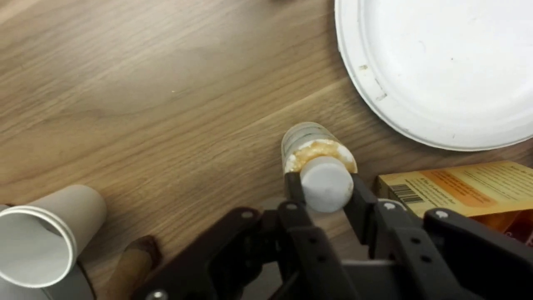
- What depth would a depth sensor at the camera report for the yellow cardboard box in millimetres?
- 202 mm
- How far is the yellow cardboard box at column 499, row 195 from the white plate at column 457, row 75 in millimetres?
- 95 mm
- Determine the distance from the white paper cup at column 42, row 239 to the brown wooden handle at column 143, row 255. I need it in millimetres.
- 80 mm
